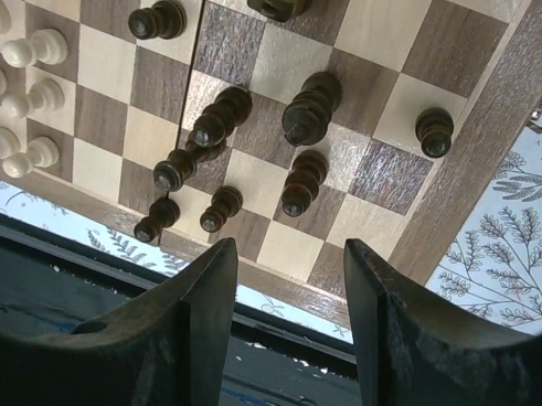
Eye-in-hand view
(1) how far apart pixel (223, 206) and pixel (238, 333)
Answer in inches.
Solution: 5.4 inches
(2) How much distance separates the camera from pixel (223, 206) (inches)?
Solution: 8.4 inches
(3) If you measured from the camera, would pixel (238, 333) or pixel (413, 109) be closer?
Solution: Pixel (413, 109)
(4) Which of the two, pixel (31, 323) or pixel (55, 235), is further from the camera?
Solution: Pixel (31, 323)
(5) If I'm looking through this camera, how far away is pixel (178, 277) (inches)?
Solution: 4.4 inches
